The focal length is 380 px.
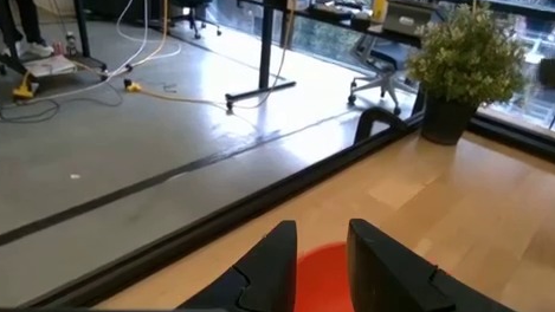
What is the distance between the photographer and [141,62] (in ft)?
12.948

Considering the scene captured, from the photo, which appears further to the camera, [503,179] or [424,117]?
[424,117]

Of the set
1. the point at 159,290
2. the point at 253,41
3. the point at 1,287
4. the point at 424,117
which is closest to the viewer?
the point at 159,290

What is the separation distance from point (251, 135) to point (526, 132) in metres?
2.120

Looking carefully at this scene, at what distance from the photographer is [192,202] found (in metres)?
1.966

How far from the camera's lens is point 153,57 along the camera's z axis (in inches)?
161.81

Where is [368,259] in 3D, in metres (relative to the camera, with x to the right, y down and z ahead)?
(0.020, 0.023, 0.082)

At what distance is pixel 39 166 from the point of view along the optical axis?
213.0 cm

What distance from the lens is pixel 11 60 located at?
305.5cm

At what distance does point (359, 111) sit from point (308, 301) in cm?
314.2

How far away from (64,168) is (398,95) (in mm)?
2694

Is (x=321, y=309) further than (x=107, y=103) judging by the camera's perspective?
No

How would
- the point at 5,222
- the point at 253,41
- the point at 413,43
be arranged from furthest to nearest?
the point at 253,41
the point at 413,43
the point at 5,222

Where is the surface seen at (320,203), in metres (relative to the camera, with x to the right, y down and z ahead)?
(0.054, 0.061, 0.483)

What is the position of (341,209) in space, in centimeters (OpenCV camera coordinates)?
(8.0, 6.8, 47.7)

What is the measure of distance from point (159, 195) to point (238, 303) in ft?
6.666

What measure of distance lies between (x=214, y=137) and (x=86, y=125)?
0.854 meters

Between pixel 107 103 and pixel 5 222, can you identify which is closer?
pixel 5 222

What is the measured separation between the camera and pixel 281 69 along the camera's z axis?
4007 millimetres

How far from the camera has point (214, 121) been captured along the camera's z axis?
2.873 meters

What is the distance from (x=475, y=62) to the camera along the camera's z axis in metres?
0.549

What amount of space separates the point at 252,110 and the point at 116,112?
1019 millimetres

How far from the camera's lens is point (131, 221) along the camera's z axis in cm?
178.9
